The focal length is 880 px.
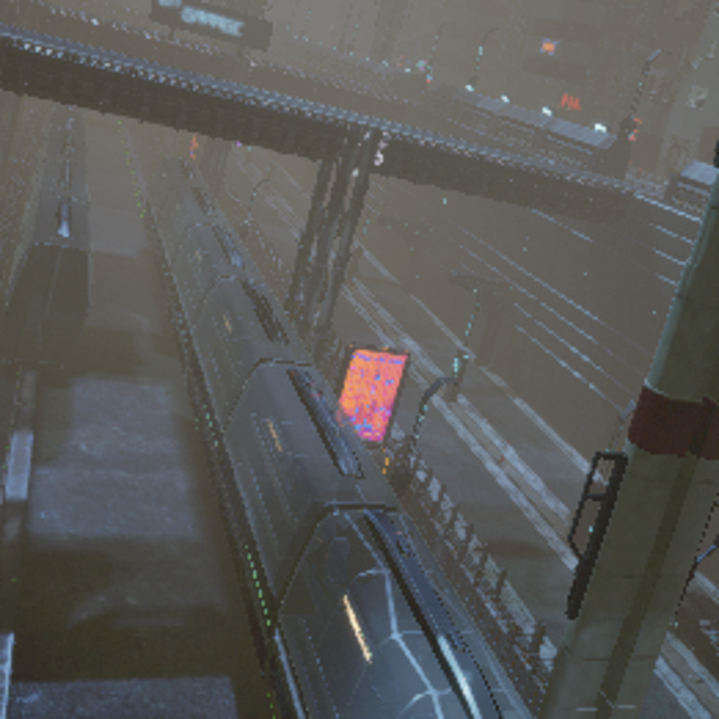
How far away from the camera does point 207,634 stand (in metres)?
25.5

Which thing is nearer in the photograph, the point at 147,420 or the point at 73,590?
the point at 73,590

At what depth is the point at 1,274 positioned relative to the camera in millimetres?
41069

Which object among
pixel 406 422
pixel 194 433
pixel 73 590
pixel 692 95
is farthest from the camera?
pixel 692 95

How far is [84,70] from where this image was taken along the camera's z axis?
29.8 meters

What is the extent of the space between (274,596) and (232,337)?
36.7 feet

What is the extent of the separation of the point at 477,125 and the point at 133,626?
38818 millimetres

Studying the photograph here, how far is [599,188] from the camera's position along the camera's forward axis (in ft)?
123

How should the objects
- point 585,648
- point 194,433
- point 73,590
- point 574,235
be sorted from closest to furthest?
1. point 585,648
2. point 73,590
3. point 194,433
4. point 574,235

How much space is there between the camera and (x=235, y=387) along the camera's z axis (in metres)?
31.8

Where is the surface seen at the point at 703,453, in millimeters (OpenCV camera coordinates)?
(6564, 1677, 16678)

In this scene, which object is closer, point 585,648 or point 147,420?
point 585,648

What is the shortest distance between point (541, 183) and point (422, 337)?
16305 millimetres

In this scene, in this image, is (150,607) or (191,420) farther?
(191,420)

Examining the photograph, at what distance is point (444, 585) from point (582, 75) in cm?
4567

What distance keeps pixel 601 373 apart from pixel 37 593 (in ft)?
79.7

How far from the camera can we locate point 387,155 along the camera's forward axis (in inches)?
1350

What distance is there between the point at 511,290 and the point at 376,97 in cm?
2324

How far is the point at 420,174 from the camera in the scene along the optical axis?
35.3 meters

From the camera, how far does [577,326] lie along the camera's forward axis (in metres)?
41.7

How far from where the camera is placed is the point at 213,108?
3221 cm

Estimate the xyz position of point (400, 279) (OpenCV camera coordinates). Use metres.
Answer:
(3.09, -6.02, 62.37)

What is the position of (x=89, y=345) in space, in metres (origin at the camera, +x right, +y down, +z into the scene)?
(-11.88, -1.00, 41.24)
